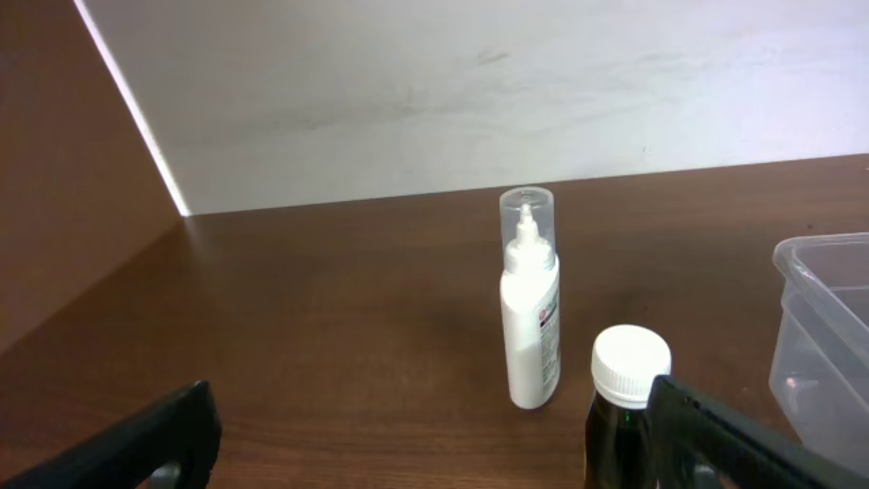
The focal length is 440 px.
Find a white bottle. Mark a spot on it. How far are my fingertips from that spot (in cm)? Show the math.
Where the fingertips would meet: pixel (430, 401), depth ≈ 9.5 cm
White bottle: pixel (530, 277), depth ≈ 24.5 cm
Ahead = object depth - fingertip depth = 24.5 - 9.5 = 15.0 cm
Right of the fingertips ≈ 5.4 cm
Down from the fingertips ≈ -1.6 cm
Distance = sqrt(ahead^2 + right^2 + down^2) = sqrt(15.0^2 + 5.4^2 + (-1.6)^2) = 16.0 cm
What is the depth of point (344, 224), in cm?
61.7
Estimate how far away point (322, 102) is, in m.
0.617
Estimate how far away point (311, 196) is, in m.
0.699
